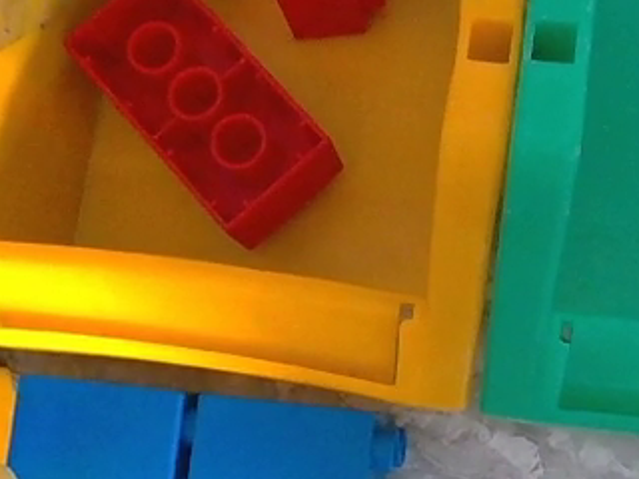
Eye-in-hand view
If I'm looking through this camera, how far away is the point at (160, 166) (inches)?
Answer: I'd estimate 8.3 inches.
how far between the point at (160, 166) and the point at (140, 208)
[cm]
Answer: That's roughly 1.2 centimeters.
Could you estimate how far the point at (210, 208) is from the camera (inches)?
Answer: The camera is 7.1 inches from the point at (210, 208).
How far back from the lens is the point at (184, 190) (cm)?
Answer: It's 20.8 centimeters away.
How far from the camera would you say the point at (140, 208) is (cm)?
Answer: Maybe 20.9 centimeters.
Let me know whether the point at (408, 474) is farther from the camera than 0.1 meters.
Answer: Yes.
